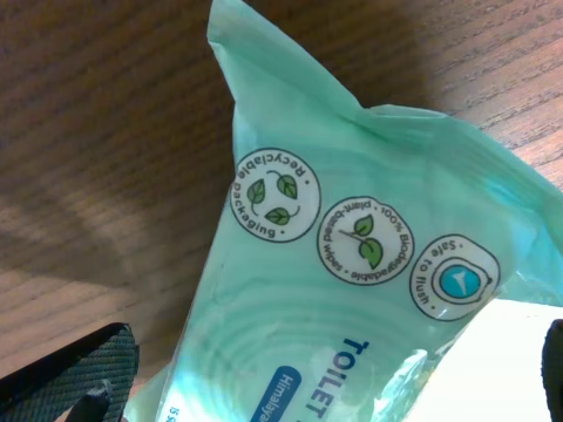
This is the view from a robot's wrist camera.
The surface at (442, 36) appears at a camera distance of 8.2 centimeters.
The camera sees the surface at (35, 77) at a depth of 8.7 centimeters.
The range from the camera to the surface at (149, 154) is 9.5 centimeters.
